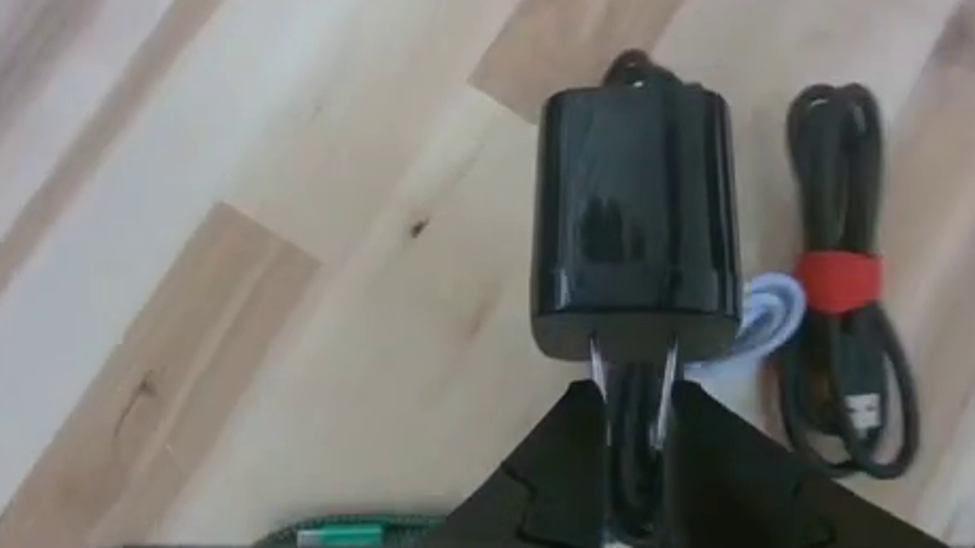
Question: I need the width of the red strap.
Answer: 25 mm.

